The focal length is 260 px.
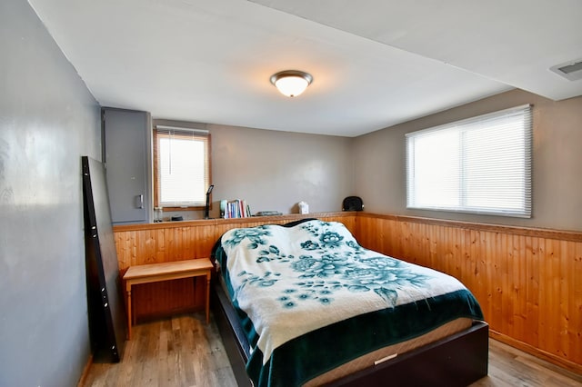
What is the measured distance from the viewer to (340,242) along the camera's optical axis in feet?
10.9

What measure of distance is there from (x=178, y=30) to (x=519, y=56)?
194 centimetres

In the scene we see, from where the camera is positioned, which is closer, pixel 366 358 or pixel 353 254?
pixel 366 358

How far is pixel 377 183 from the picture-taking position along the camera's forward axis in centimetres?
408

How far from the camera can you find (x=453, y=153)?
3049 mm

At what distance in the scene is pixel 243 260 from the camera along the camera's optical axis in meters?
2.64

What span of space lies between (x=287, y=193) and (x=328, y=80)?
6.80 feet

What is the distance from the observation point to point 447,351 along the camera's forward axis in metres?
1.82

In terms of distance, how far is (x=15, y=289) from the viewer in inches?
44.5

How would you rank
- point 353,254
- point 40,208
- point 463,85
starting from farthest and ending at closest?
point 353,254, point 463,85, point 40,208

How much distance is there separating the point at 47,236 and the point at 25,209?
0.29 metres

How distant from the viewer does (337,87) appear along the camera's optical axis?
2.38 metres

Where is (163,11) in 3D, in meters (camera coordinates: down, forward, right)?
(-0.93, 1.34, -0.65)

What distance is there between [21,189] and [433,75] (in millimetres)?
2747

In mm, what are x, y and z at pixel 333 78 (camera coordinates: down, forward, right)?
(-956, 2186, 351)

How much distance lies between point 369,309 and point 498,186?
1.98 m

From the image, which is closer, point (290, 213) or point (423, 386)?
point (423, 386)

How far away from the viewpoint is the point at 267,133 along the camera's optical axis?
12.8 feet

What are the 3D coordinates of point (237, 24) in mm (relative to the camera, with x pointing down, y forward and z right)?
(-937, 1453, -294)

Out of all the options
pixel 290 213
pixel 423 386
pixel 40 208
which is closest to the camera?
pixel 40 208

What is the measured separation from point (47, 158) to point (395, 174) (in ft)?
12.1

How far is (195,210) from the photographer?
11.4 feet

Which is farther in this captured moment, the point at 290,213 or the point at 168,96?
the point at 290,213
